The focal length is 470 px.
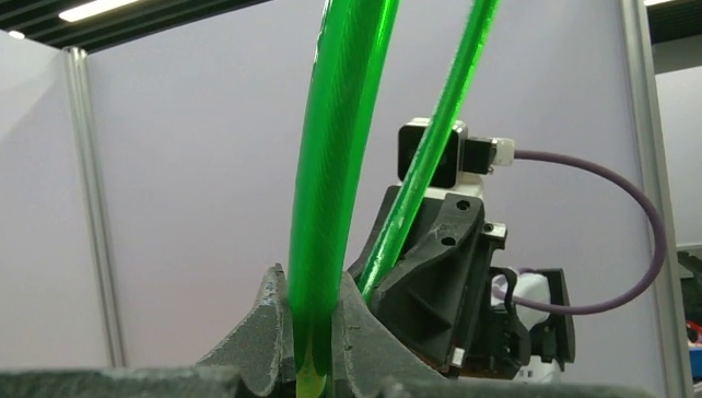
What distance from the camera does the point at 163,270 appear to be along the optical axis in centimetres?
94.6

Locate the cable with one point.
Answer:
(340, 121)

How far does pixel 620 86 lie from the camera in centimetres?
74.6

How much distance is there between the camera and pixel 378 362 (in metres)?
0.079

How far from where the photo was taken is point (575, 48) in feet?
2.495

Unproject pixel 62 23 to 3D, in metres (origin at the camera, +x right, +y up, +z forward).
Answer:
(-1.966, 1.197, 3.139)

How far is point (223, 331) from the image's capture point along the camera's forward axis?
916 mm

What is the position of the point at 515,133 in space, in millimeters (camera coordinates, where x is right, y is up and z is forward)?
(263, 103, 783)

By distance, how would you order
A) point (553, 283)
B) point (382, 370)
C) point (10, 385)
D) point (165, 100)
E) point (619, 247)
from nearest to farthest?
1. point (10, 385)
2. point (382, 370)
3. point (553, 283)
4. point (619, 247)
5. point (165, 100)

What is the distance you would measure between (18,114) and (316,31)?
568 mm

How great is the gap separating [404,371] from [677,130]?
4.125 meters

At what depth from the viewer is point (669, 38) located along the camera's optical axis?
4666 millimetres

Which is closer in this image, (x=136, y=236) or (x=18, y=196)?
(x=18, y=196)

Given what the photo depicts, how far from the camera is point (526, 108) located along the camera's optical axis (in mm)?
779

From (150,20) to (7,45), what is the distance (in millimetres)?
2756

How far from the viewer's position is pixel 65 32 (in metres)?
3.303

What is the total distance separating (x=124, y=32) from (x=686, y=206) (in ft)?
13.679

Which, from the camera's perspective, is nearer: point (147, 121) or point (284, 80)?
point (284, 80)
